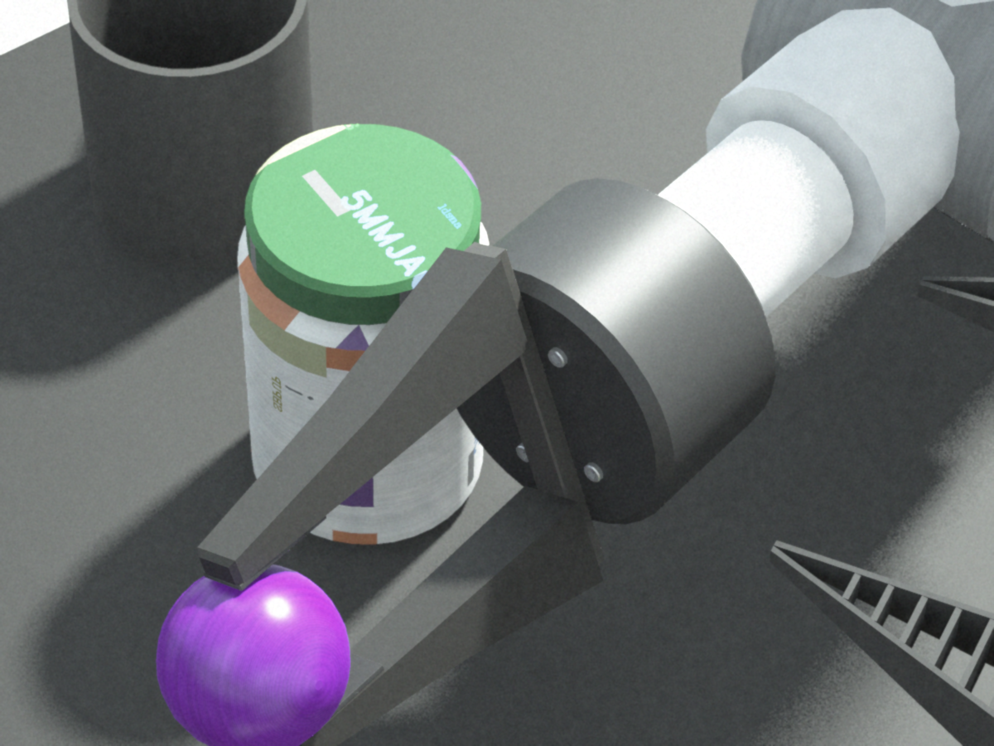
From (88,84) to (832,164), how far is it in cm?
23.7

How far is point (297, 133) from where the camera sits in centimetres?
81.8

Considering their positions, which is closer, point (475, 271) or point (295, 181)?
point (475, 271)

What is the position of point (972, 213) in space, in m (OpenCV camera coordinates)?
(0.127, -0.043, 0.716)

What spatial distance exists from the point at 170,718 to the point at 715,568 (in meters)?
0.161

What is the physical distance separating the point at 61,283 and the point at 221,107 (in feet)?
0.288

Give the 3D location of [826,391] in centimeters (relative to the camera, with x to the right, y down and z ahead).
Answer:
(10.0, 0.6, 81.1)

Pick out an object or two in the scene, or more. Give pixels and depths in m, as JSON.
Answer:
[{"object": "jar", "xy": [338, 291], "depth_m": 0.685}]

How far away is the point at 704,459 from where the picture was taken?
64.5 cm

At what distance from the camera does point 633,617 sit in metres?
0.757

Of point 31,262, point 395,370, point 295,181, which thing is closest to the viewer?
point 395,370

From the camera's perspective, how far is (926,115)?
2.273 ft

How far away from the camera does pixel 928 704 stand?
23.66 inches

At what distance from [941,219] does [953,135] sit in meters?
0.160

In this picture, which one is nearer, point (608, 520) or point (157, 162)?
point (608, 520)

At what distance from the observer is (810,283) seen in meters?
0.839

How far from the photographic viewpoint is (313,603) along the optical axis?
0.584 m

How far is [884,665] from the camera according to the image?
1.992 feet
